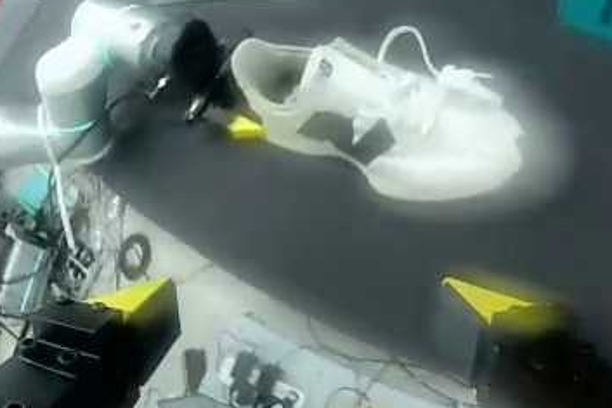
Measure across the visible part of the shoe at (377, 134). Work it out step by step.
Physical span ≈ 12.8 cm
Endpoints: (373, 56), (381, 194)
Span in the image = sqrt((381 - 373)^2 + (194 - 56)^2) = 138 px
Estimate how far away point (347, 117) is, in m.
0.31
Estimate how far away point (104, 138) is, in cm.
50.1
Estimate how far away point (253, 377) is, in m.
0.89
